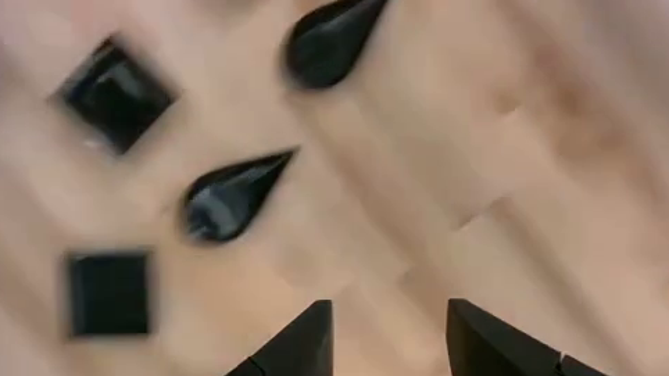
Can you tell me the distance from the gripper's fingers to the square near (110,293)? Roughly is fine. About 28 centimetres.
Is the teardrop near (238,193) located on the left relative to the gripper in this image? Yes.
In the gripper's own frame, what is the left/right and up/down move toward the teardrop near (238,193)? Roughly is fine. Left: 9 centimetres, then down: 2 centimetres.
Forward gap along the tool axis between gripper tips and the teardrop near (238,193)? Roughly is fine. About 21 centimetres.
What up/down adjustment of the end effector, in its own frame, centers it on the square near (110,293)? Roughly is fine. Down: 9 centimetres.
